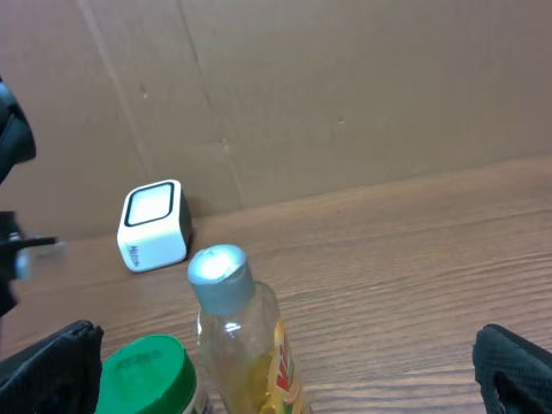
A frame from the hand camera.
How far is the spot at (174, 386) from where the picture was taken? around 8.2 inches
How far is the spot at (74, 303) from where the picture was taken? around 20.5 inches
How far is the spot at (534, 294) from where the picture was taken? around 12.7 inches
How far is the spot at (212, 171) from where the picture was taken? around 25.6 inches
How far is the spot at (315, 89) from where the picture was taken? around 22.3 inches
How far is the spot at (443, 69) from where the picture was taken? around 20.9 inches
